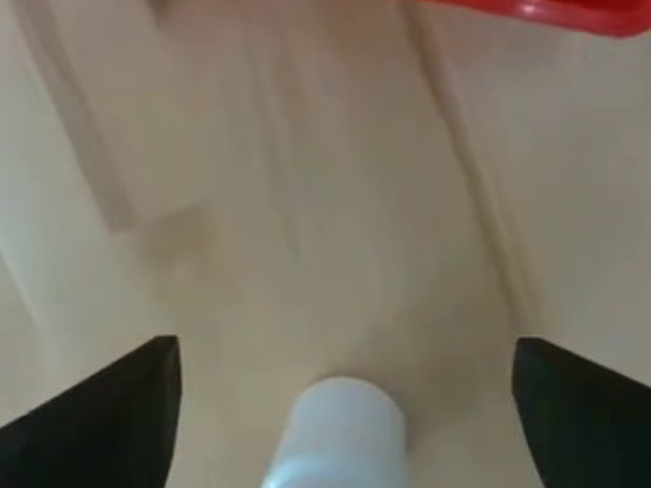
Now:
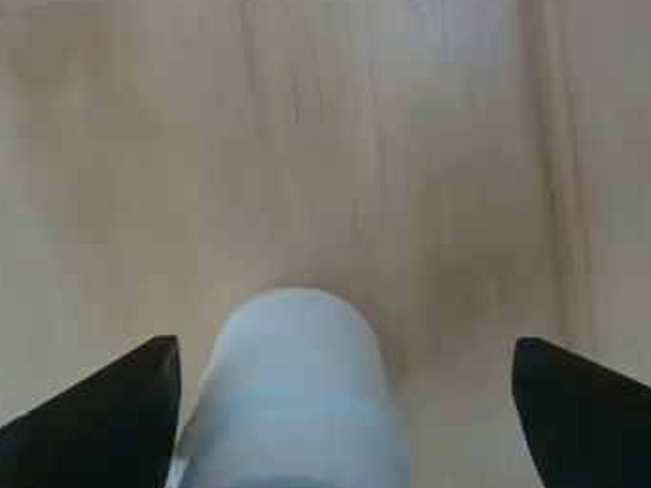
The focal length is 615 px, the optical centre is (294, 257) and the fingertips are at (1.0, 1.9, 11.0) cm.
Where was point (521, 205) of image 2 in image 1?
[488, 306]
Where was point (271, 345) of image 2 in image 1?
[318, 420]
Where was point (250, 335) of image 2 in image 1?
[304, 414]
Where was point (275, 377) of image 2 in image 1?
[319, 444]
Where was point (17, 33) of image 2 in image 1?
[150, 235]
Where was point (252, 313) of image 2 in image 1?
[306, 398]
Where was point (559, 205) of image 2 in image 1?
[514, 297]
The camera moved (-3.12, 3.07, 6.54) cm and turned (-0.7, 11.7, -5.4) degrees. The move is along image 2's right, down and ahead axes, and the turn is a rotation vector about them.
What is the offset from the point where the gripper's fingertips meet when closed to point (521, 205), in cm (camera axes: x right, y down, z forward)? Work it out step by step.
In image 1: (488, 306)
Lens distortion: small
Corrected for the turn = (488, 306) rotated by (0.7, -11.7, 5.4) degrees = (352, 308)
Disparity in x = 352 − 521 = -169 px
Pixels from centre = 352 − 294 = 58 px
Depth = (focal length × move right − pixels from centre × move ahead) ÷ disparity = (615 × (-3.12) − 58 × 6.54) ÷ (-169) = (-1918.8 − 379.32) ÷ (-169) = -2298.12 ÷ (-169) = 13.6 cm
Right of the camera = (x − centre x) × depth ÷ focal length = (521 − 294) × 13.6 ÷ 615 = 5.0 cm
Down from the camera = (y − centre y) × depth ÷ focal length = (205 − 257) × 13.6 ÷ 615 = -1.1 cm
From the fingertips = (right, down, depth) − fingertips = (5.0, -1.1, 13.6) − (1.0, 1.9, 11.0) = (4.0, -3.0, 2.6) cm
Between the fingers? no
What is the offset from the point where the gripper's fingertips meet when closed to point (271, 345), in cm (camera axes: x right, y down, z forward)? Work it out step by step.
In image 1: (318, 420)
Lens distortion: small
Corrected for the turn = (318, 420) rotated by (0.7, -11.7, 5.4) degrees = (176, 410)
Disparity in x = 176 − 271 = -95 px
Pixels from centre = 176 − 294 = -118 px
Depth = (focal length × move right − pixels from centre × move ahead) ÷ disparity = (615 × (-3.12) − (-118) × 6.54) ÷ (-95) = (-1918.8 − (-771.72)) ÷ (-95) = -1147.08 ÷ (-95) = 12.1 cm
Right of the camera = (x − centre x) × depth ÷ focal length = (271 − 294) × 12.1 ÷ 615 = -0.5 cm
Down from the camera = (y − centre y) × depth ÷ focal length = (345 − 257) × 12.1 ÷ 615 = 1.7 cm
From the fingertips = (right, down, depth) − fingertips = (-0.5, 1.7, 12.1) − (1.0, 1.9, 11.0) = (-1.5, -0.2, 1.1) cm
Between the fingers? maybe
